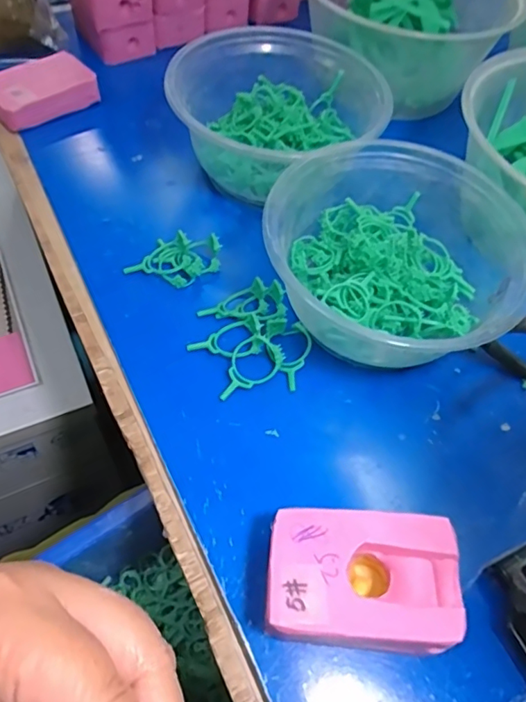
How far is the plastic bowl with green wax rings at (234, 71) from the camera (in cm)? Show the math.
Opposite edges: (200, 165), (372, 64)
Physical size ≈ 12.9 cm
Size in pixels = √((372 − 200)² + (165 − 64)²) = 199 px
Focal length ≈ 540 px
Distance = focal length × physical size ÷ size in pixels = 540 × 12.9 ÷ 199 = 35.0 cm
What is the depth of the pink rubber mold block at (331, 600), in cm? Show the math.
Opposite edges: (267, 581), (460, 581)
Physical size ≈ 7.7 cm
Size in pixels = 460 − 267 = 193 px
Distance = focal length × physical size ÷ size in pixels = 540 × 7.7 ÷ 193 = 21.5 cm
